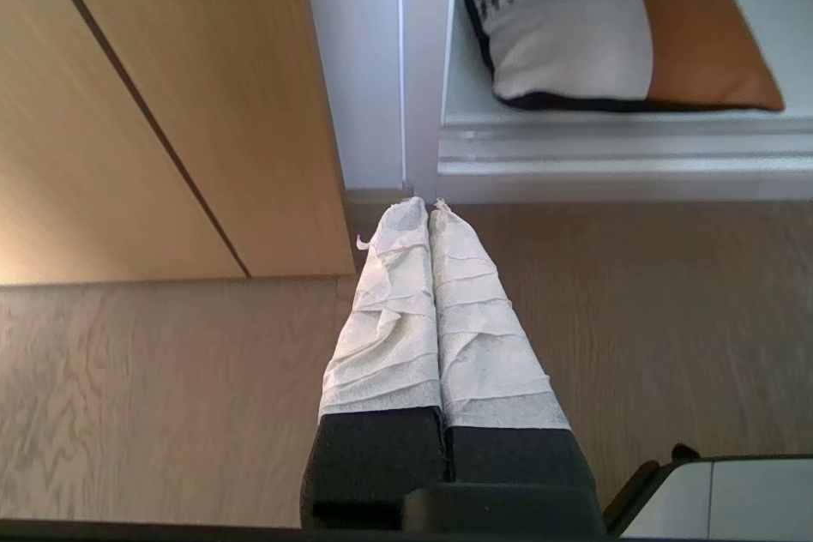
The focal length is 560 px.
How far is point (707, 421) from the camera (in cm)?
70.8
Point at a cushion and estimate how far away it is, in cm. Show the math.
Position in the image: (613, 33)
Edges: (472, 20), (744, 20)
Apparent size = 744 - 472 = 272 px
True size ~ 38.7 cm
Distance = focal length * true size / apparent size = 560 * 38.7 / 272 = 79.7 cm
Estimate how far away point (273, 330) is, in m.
0.799
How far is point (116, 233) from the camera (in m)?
0.693
